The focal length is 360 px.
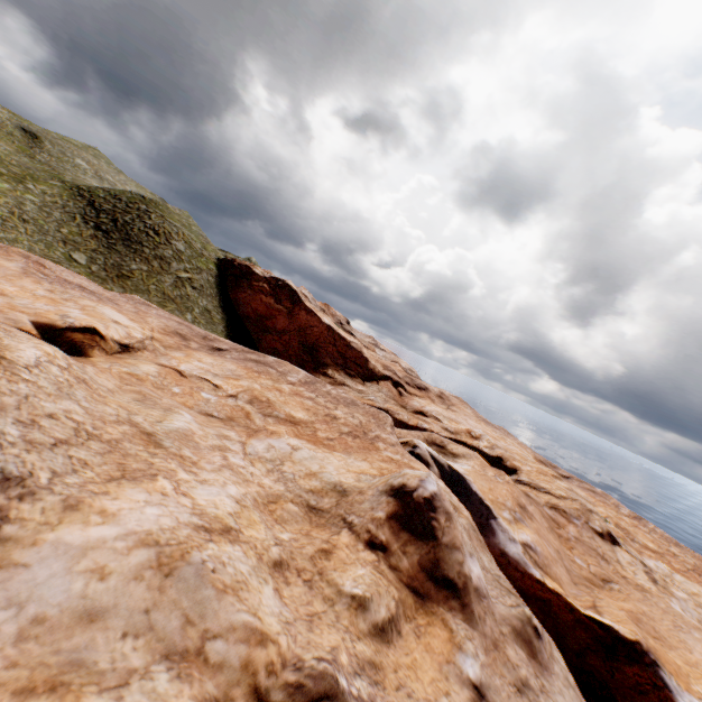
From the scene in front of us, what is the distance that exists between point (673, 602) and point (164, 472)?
34.1 metres

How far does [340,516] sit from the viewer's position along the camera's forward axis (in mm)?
14206

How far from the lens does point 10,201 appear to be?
101ft

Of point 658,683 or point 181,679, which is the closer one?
point 181,679

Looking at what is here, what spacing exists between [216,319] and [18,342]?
86.9 feet

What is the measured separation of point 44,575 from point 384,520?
1040 centimetres

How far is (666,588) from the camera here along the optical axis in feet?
87.7

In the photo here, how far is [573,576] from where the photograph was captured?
22.0 metres

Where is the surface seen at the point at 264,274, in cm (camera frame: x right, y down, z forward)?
(-1081, -949, 4470)

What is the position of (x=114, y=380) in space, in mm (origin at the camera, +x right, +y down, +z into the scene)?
(-10803, 1383, 16449)

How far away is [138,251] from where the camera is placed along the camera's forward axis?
1391 inches

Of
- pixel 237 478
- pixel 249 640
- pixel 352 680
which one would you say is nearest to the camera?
pixel 249 640

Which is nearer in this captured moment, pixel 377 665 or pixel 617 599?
pixel 377 665

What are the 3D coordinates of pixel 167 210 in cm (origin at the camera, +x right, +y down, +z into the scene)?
(-2312, -1768, 4540)

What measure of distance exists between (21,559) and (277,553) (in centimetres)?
617

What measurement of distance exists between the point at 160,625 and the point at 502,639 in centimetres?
1129

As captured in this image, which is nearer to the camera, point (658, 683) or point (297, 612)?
point (297, 612)

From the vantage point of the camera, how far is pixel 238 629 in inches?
304

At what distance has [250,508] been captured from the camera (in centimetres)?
1264

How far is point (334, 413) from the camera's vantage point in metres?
24.1

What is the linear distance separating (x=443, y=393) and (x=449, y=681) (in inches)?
1758

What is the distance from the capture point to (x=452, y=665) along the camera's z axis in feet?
34.2

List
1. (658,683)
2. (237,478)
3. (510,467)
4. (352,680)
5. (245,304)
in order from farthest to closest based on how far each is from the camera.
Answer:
(245,304) > (510,467) > (658,683) > (237,478) > (352,680)
